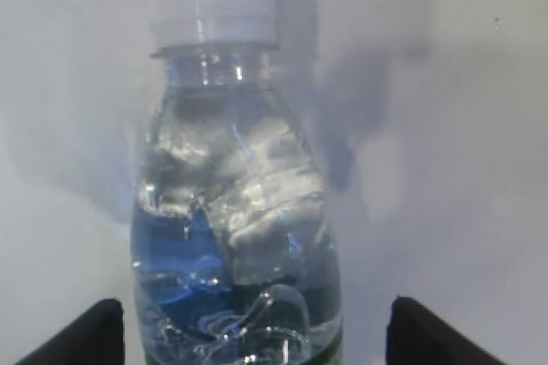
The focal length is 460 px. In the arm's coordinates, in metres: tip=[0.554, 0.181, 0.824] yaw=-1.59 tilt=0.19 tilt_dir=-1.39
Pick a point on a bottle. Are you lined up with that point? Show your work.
Bottle: pixel (238, 300)
Going straight down, the gripper lands at: (256, 331)
Offset right in the image: about -0.005 m
Offset up in the image: about 0.009 m
Image right, in the arm's axes = (cos(yaw), sin(yaw)) = (cos(-1.59), sin(-1.59)) = (-0.019, -1.000)
Image up, in the arm's axes = (-sin(yaw), cos(yaw)) = (1.000, -0.019)
Move = offset right * image right + offset up * image up = -0.005 * (-0.019, -1.000) + 0.009 * (1.000, -0.019) = (0.009, 0.005) m
Goal = tip + move = (0.554, 0.181) + (0.009, 0.005) = (0.563, 0.186) m
Length of the move = sqrt(0.009^2 + 0.005^2) = 0.010 m
Lined up (within 0.02 m)? 0.010 < 0.02, so yes
